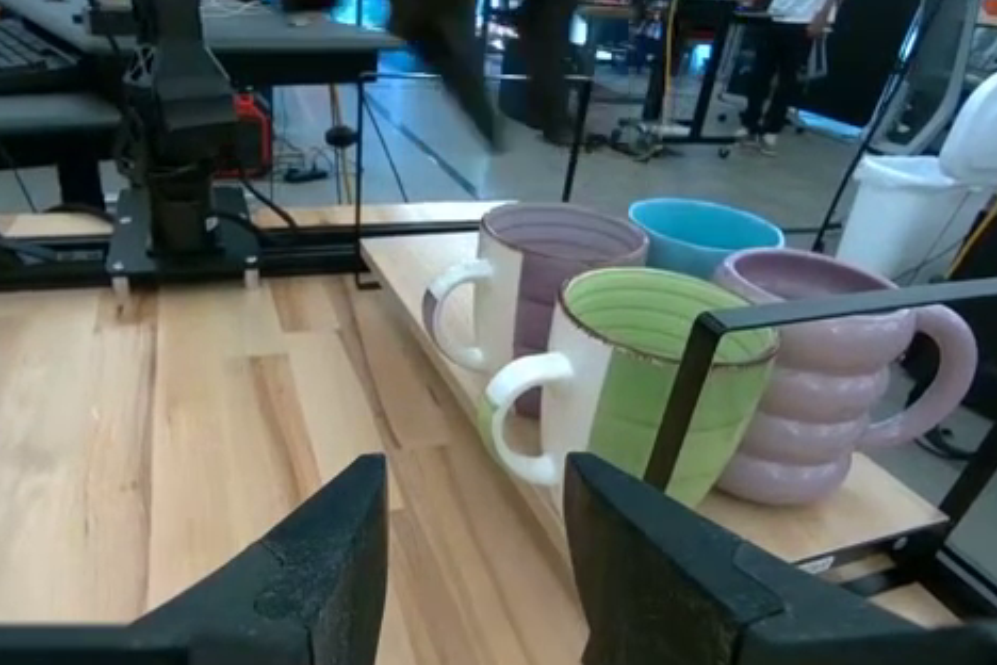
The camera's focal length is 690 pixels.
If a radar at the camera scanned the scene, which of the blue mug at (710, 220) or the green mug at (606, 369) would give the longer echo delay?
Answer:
the blue mug
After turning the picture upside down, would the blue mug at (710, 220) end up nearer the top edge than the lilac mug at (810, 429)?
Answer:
no
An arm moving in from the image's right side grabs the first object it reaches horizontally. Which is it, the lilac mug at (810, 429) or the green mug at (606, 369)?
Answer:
the lilac mug
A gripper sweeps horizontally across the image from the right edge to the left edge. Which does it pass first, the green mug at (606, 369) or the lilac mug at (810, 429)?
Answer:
the lilac mug
